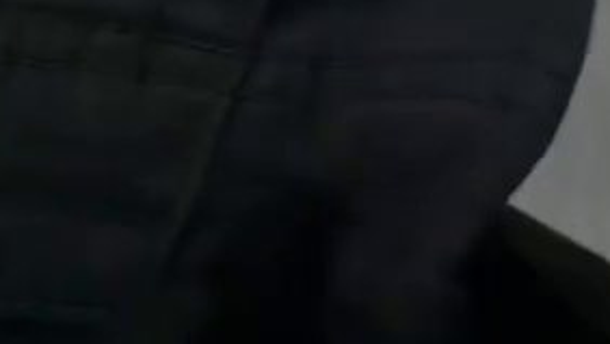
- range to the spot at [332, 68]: 4 in
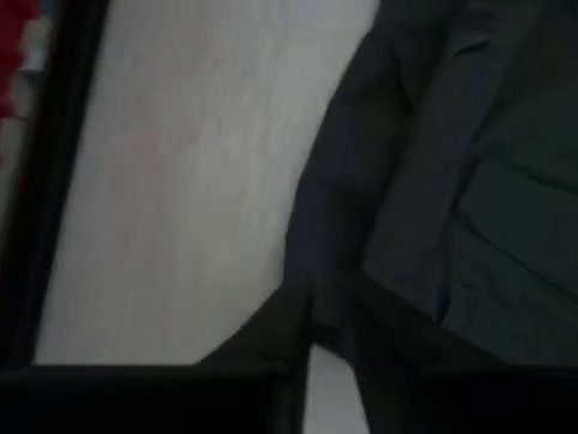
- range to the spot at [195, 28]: 11 in
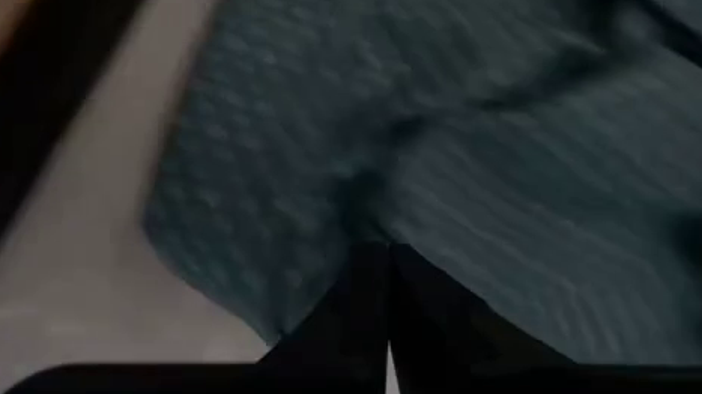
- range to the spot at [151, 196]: 6 in
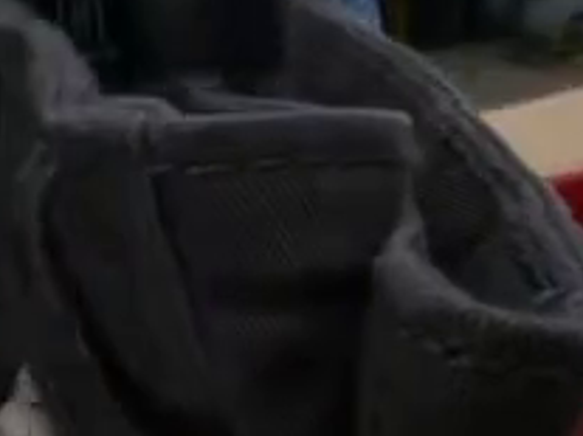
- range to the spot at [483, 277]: 3 in
